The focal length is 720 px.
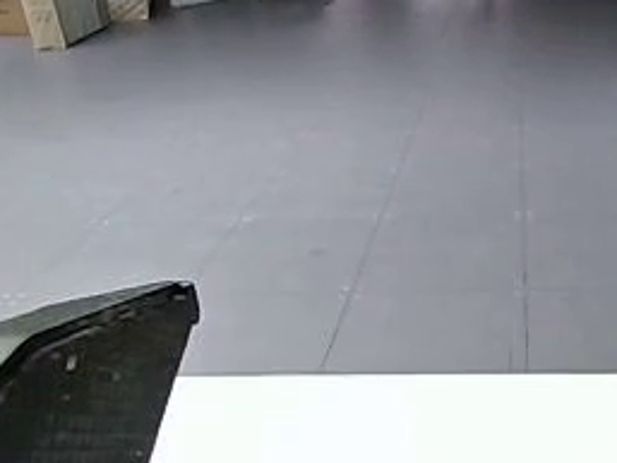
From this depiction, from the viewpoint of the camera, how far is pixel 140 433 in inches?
3.54

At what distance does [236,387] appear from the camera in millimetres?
520

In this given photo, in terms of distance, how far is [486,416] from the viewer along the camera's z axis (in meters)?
0.44

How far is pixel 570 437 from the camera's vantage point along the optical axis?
0.41 m

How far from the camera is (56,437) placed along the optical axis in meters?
0.08

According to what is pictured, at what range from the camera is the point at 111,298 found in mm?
90

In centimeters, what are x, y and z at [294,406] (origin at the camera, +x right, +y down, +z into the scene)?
(-0.8, 11.5, 48.9)

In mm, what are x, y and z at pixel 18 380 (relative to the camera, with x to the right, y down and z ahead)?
(-24, 13, 72)

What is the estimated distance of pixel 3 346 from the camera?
0.243 ft

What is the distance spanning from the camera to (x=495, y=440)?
1.384 feet

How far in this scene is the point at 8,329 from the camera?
0.08 metres
